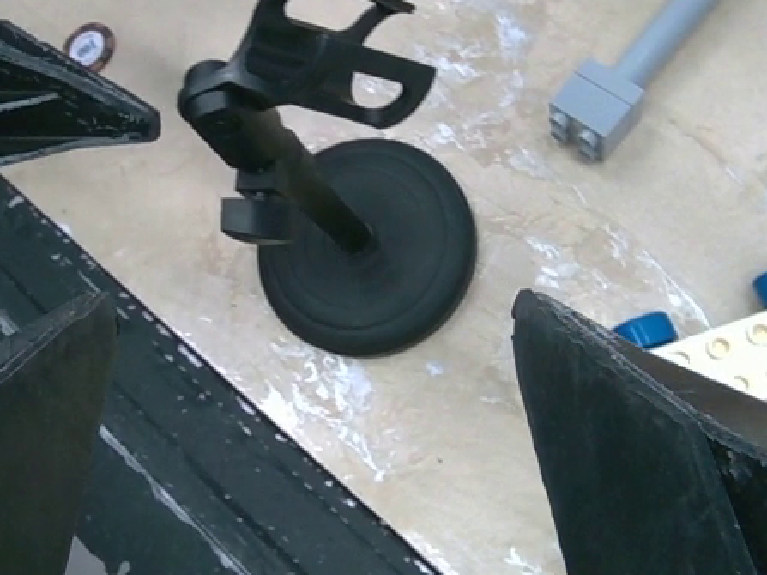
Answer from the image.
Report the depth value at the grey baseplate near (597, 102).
Approx. 34.1 centimetres.
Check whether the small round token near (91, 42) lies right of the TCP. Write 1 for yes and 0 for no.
0
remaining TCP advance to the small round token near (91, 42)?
Approx. 34.5 centimetres.
